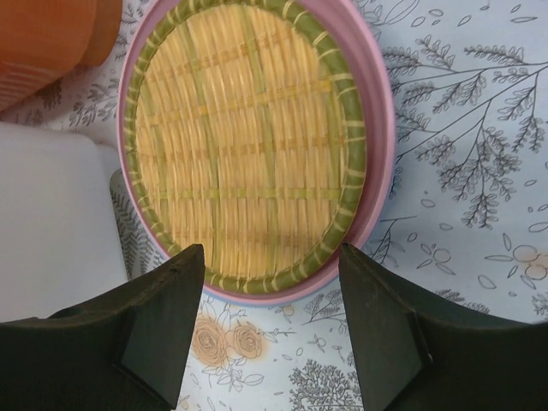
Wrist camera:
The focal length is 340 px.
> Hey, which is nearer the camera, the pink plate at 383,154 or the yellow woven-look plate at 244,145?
pink plate
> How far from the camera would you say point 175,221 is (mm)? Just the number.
242
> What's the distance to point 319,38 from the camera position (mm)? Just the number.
154
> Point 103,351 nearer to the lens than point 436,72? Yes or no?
yes
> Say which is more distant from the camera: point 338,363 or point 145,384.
point 338,363
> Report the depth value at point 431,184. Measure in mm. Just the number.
178
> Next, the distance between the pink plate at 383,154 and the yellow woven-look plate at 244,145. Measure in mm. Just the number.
89
